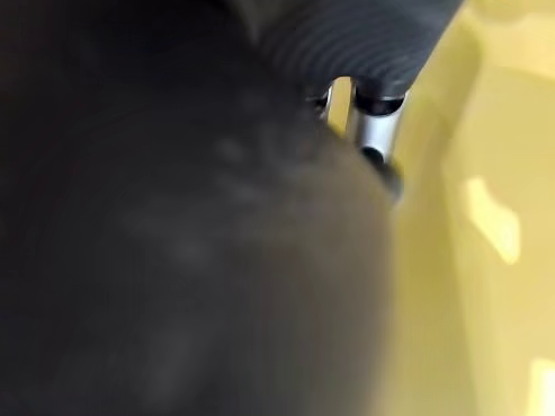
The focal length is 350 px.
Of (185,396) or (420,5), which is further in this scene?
(420,5)

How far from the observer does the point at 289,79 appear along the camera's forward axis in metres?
0.07

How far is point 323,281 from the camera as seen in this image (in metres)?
0.06

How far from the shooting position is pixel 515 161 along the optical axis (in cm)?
14.2

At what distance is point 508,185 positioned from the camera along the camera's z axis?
14.1 centimetres

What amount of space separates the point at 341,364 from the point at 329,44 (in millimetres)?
60

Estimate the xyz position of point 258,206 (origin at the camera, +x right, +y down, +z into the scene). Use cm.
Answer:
(-0.3, 0.0, 5.8)

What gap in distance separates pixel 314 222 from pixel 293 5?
0.04 m

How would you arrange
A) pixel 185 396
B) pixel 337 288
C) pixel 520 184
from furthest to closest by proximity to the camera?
pixel 520 184 > pixel 337 288 > pixel 185 396

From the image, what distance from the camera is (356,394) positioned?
0.06 meters

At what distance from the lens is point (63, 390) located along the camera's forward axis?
0.123 feet

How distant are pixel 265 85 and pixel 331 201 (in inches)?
0.95

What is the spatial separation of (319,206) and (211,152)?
0.02 m

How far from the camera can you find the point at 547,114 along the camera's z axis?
142 mm

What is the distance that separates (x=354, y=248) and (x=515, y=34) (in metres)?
0.14

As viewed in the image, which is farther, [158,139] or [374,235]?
[374,235]

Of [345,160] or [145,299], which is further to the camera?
[345,160]

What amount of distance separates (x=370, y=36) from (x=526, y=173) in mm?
104

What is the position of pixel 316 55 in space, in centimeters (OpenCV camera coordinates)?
(0.8, -3.0, 7.4)

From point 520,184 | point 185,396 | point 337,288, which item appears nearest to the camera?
point 185,396

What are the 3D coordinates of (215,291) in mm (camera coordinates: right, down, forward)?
(-9, 12, 51)

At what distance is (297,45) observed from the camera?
0.07 meters

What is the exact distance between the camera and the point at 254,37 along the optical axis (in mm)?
67
